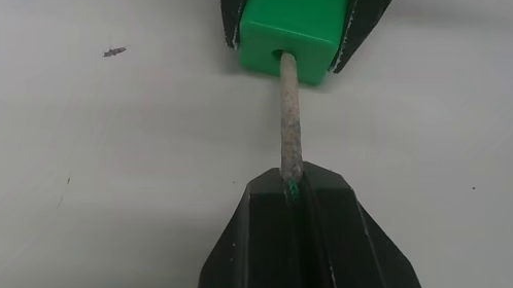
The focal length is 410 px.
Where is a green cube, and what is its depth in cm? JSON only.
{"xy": [294, 14], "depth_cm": 11.1}
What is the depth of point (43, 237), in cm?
11.6
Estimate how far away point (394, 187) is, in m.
0.123
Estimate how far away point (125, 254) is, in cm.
11.4
